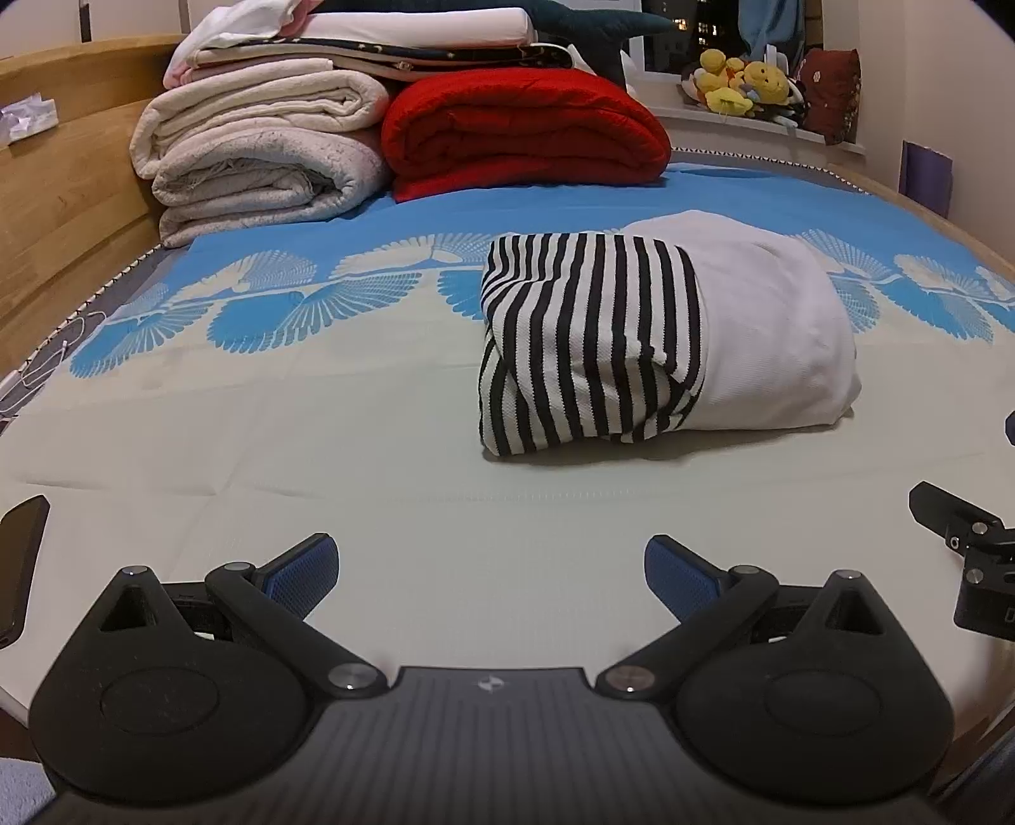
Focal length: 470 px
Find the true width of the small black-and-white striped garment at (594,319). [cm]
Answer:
14.1 centimetres
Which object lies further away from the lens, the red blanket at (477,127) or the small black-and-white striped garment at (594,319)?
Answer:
the red blanket
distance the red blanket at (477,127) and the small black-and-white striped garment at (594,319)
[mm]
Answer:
692 millimetres
